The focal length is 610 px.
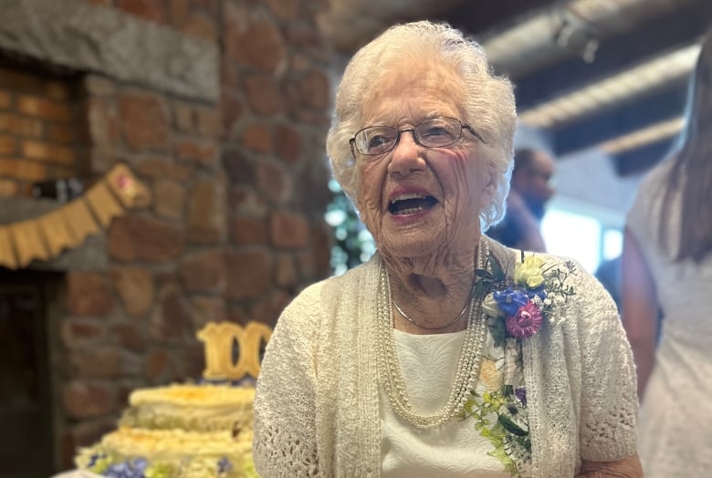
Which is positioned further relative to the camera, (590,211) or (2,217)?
(590,211)

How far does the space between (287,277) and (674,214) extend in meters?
1.97

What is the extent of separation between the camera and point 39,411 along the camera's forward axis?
2.18 metres

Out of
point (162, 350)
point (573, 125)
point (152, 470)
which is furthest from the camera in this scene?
point (573, 125)

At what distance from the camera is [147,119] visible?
241 cm

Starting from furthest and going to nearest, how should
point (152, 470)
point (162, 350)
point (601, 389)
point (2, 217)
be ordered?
point (162, 350) → point (2, 217) → point (152, 470) → point (601, 389)

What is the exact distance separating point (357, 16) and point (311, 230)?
1.36 metres

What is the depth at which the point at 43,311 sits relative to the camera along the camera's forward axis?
222cm

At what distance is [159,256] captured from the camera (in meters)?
2.44

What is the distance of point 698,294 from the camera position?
121 cm

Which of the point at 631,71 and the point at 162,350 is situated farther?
the point at 631,71

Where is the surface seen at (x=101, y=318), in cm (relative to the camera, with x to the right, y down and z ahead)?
(-94, 30, 225)

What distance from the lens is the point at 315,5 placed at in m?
3.12

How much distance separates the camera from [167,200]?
2469mm

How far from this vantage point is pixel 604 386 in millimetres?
878

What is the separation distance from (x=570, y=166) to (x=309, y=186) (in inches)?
168

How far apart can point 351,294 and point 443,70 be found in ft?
1.18

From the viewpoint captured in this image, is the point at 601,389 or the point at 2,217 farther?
the point at 2,217

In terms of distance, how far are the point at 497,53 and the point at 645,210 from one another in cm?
289

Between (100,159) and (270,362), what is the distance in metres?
1.64

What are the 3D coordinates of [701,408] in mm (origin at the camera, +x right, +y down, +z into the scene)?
(686, 336, 1201)

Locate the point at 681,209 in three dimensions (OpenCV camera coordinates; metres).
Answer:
(0.67, -0.06, 1.24)

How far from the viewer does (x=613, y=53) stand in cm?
347
